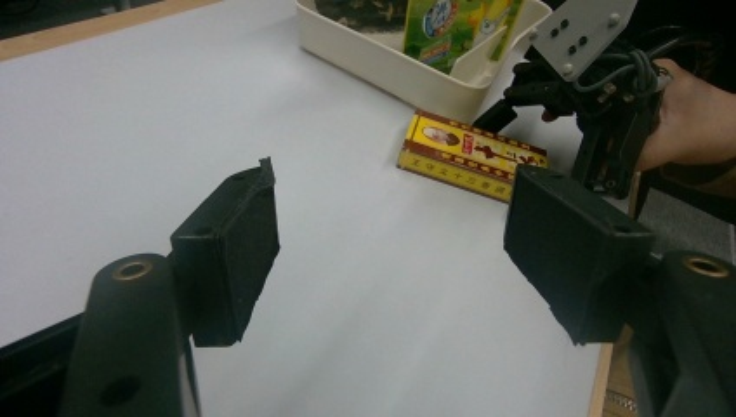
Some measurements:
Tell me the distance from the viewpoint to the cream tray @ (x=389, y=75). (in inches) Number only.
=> 14.3
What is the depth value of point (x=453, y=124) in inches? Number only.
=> 13.0
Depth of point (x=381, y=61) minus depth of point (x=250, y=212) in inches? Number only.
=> 10.7
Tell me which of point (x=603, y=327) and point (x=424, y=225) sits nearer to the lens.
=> point (x=603, y=327)
